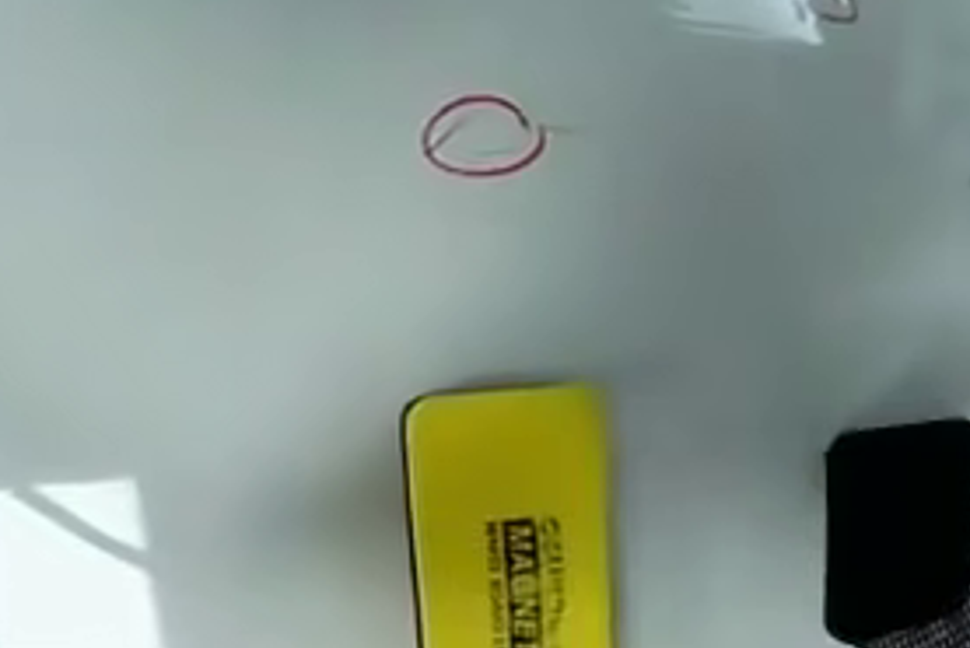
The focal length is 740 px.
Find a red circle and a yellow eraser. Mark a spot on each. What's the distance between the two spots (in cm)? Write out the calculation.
Red circle: at (435, 131), depth: about 20.3 cm
Yellow eraser: at (506, 464), depth: about 17.9 cm
Gap in the image plane: about 9.5 cm
Depth gap = 20.3 - 17.9 = 2.4 cm
Distance = sqrt(gap in the image plane^2 + depth gap^2) = sqrt(9.5^2 + 2.4^2) = 9.8 cm
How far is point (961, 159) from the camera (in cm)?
22.3
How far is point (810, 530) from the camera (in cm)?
21.6
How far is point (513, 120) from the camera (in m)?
0.205
